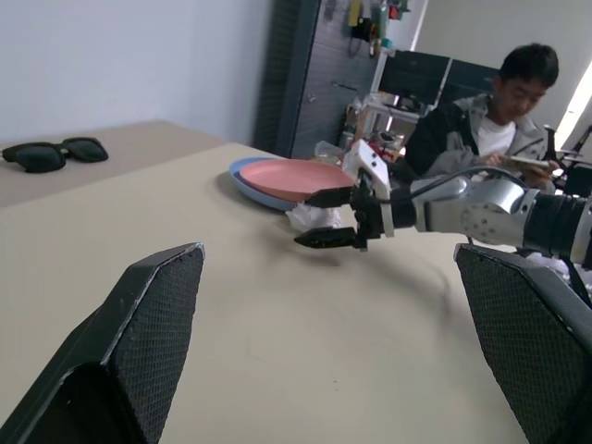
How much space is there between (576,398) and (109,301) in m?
0.082

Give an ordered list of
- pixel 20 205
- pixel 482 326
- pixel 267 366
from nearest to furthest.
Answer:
pixel 482 326
pixel 267 366
pixel 20 205

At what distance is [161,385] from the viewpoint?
73mm

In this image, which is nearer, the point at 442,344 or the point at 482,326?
the point at 482,326

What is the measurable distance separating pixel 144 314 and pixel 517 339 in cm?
7.4

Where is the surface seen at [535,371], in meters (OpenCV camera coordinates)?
(0.045, 0.028, 0.068)

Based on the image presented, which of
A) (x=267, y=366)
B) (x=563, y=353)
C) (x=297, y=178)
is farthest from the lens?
(x=297, y=178)

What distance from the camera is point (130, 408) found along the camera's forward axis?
6.1 centimetres

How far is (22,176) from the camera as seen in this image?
1.566 ft

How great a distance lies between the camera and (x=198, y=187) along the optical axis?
549 mm

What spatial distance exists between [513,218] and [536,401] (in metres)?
0.328

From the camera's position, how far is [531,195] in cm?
35.0

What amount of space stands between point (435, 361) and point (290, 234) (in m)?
0.227

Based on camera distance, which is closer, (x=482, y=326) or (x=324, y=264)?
(x=482, y=326)

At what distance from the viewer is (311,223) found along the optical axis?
45.0 cm

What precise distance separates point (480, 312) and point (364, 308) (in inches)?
10.87

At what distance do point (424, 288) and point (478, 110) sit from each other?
41.19 inches

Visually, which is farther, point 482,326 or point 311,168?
point 311,168

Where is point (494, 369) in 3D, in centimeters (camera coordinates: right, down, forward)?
(4.6, 3.4, 8.4)

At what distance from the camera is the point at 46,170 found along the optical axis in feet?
1.633

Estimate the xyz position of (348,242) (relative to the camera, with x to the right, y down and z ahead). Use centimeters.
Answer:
(6.0, 2.2, 42.1)

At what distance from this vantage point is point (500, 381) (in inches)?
3.19

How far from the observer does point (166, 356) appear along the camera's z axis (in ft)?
0.248
